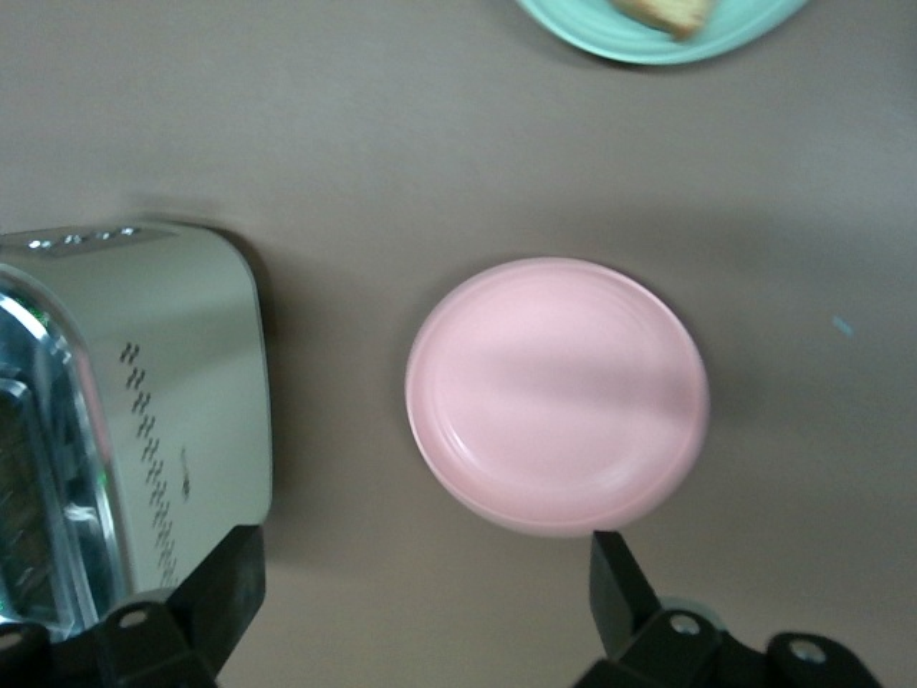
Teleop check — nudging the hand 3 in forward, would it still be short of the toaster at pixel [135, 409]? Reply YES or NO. YES
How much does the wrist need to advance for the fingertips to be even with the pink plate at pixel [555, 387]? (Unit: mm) 233 mm
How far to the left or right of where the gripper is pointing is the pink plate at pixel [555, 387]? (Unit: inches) right 3.0 in
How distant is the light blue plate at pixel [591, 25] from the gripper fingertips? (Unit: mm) 302 mm
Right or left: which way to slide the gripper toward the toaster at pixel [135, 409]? left
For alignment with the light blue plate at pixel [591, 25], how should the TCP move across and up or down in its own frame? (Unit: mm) right 83 mm, then up 234 mm
